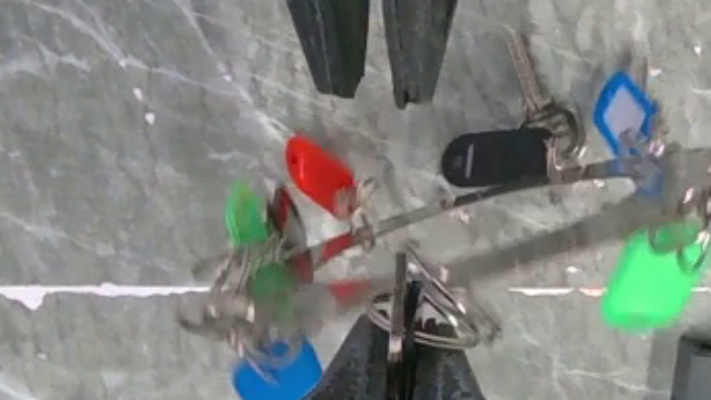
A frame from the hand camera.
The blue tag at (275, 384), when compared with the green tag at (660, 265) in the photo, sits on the left.
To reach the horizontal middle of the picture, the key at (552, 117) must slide left.
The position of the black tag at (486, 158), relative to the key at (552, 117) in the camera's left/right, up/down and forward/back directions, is 2.5 cm to the left, 1.6 cm down and 0.1 cm back.
